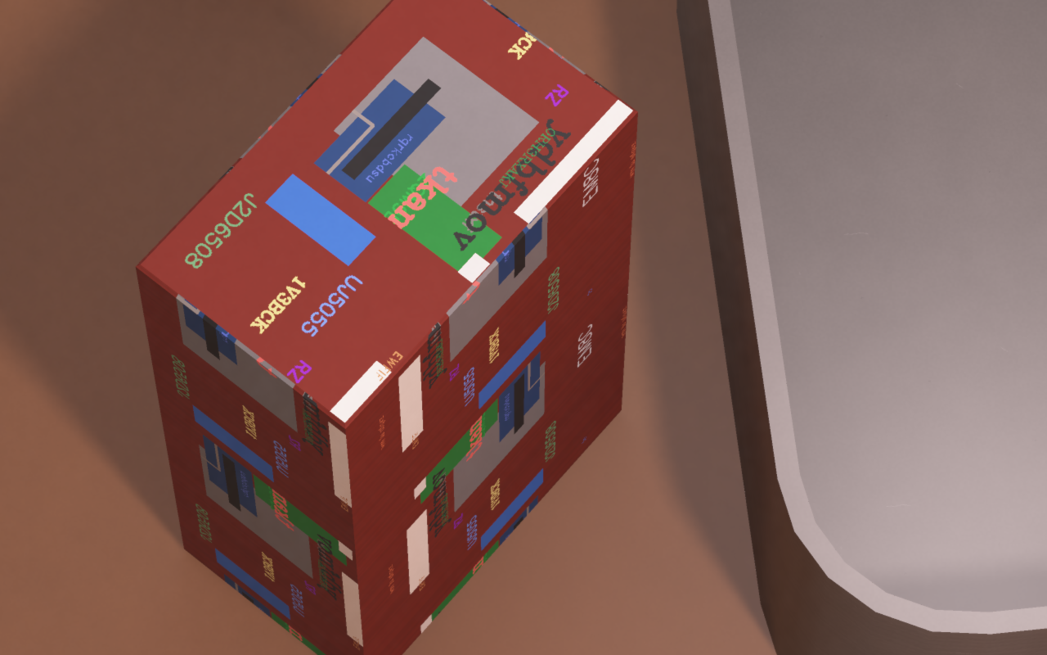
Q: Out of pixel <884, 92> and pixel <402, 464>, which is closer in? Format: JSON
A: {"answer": "pixel <402, 464>"}
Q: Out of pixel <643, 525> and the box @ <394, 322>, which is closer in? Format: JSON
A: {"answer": "box @ <394, 322>"}
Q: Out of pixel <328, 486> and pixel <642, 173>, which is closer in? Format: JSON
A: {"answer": "pixel <328, 486>"}
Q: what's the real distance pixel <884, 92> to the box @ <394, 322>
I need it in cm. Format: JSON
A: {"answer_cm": 24.2}
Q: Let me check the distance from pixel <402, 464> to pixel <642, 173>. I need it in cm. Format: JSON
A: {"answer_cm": 17.9}
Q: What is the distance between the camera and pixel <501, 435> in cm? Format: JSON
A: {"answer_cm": 105.9}
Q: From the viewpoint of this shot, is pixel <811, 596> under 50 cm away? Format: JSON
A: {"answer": false}
